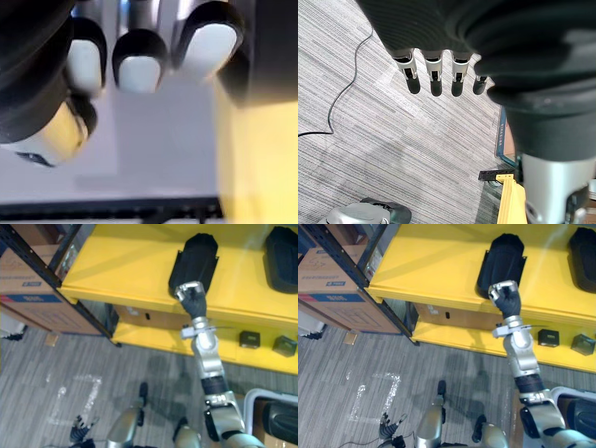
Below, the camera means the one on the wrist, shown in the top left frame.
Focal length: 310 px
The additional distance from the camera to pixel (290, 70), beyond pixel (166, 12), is 0.03m.
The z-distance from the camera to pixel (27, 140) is 0.08m.
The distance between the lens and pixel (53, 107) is 0.08m.
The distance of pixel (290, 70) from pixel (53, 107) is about 0.13m.
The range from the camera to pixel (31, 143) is 0.09m.
